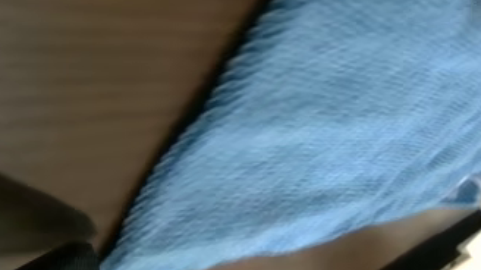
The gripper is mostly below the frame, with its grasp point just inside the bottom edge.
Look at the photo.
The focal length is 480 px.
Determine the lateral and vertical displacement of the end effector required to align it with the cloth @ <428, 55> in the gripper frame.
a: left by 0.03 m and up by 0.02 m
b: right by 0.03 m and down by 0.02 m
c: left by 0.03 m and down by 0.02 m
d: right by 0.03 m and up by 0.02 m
d

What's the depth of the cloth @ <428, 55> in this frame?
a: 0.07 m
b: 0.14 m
b

